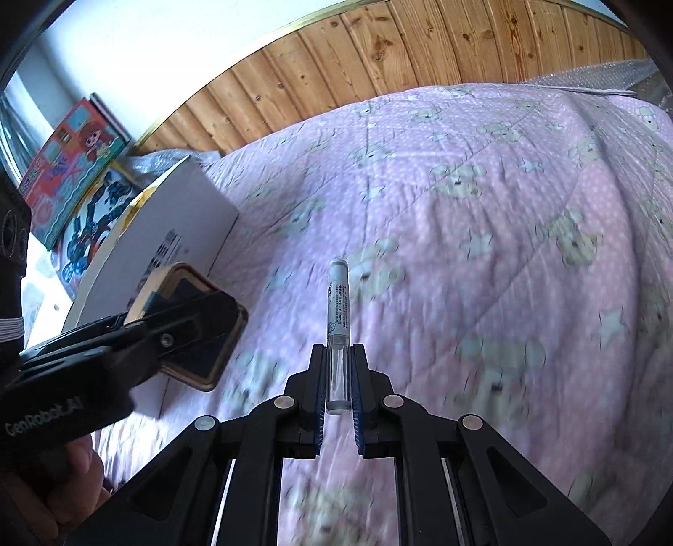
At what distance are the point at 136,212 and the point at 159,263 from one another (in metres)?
0.26

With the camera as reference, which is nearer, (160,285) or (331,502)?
(160,285)

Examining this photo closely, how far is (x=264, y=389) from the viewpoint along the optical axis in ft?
0.59

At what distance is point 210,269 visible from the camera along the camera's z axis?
304 millimetres

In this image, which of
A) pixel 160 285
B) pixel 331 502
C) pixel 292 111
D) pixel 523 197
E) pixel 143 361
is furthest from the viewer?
pixel 292 111

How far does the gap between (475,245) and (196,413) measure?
0.28 meters

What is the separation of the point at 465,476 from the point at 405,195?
0.23 meters

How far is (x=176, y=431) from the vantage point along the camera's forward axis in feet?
0.62

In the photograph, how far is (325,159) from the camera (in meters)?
0.34

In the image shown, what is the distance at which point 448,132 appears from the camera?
26.8cm

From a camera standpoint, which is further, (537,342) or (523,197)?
(523,197)

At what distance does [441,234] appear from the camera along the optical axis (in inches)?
7.52

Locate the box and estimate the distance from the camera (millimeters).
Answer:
(177, 227), 252 millimeters

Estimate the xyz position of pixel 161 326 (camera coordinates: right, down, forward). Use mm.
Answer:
(-64, 15, 78)

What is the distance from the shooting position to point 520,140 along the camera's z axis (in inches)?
8.36

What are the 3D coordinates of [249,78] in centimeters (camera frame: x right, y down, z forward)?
(-19.4, -46.2, 41.9)

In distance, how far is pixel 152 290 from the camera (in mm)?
89

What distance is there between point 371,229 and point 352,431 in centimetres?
16.4
